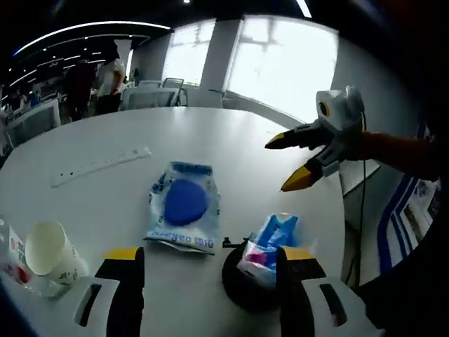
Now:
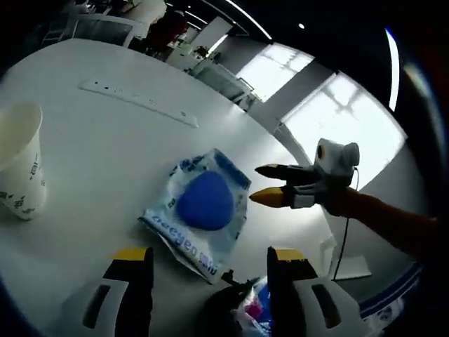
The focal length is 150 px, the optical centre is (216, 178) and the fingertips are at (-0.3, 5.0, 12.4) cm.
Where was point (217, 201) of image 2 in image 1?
[191, 197]
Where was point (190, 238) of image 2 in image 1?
[183, 233]
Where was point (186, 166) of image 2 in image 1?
[157, 188]
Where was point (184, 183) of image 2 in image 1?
[162, 201]
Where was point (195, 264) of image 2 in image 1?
[193, 246]
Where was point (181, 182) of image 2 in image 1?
[159, 201]
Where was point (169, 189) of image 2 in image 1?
[154, 211]
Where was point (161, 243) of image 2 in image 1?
[167, 246]
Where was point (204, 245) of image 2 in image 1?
[195, 231]
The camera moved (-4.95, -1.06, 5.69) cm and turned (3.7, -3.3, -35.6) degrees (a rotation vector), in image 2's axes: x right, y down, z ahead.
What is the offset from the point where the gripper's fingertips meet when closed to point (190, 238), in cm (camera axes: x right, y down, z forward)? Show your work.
Same point in image 1: (183, 233)
Lens distortion: too large to triangulate
Estimated depth ≈ 15.0 cm
Right of the camera ≈ -2.8 cm
Down from the camera ≈ 6.5 cm
From the fingertips = (right, down, depth) - fingertips = (-2.8, 6.5, 15.0) - (-0.3, 5.0, 12.4) = (-2.5, 1.5, 2.6) cm
Is that point where the fingertips would close? no
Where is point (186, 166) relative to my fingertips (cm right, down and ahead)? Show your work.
Same point in image 1: (157, 188)
Lens distortion: too large to triangulate
Estimated depth ≈ 21.6 cm
Right of the camera = (x - centre x) * depth / focal length = (186 - 216) * 21.6 / 150 = -4.3 cm
Down from the camera = (y - centre y) * depth / focal length = (166 - 178) * 21.6 / 150 = -1.7 cm
From the fingertips = (right, down, depth) - fingertips = (-4.3, -1.7, 21.6) - (-0.3, 5.0, 12.4) = (-4.0, -6.7, 9.2) cm
Is that point where the fingertips would close? no
